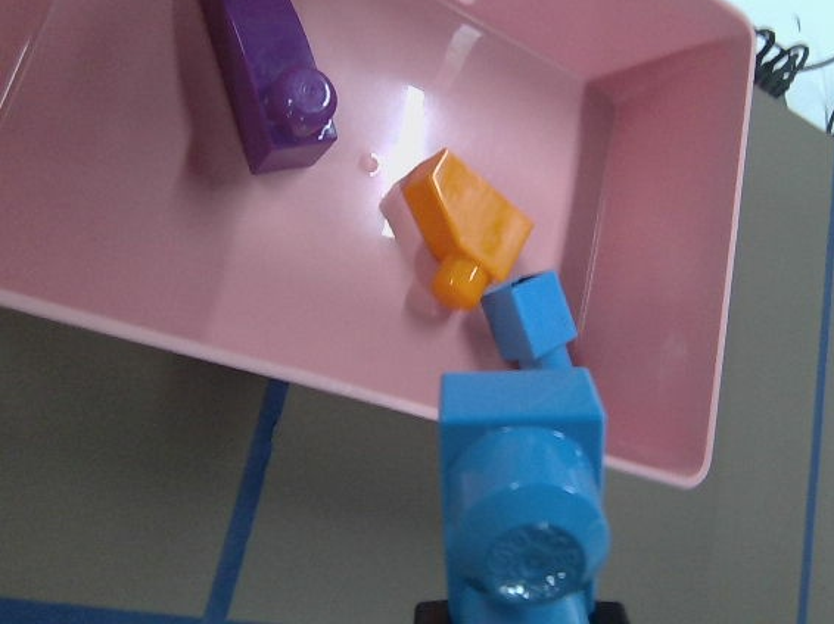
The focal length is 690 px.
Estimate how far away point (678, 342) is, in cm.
34.2
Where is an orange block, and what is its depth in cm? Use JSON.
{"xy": [476, 233], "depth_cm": 34.2}
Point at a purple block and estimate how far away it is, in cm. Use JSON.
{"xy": [283, 100], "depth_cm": 27.9}
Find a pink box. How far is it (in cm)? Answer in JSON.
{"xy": [545, 49], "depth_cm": 41.0}
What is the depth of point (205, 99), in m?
0.317
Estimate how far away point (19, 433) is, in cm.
26.3
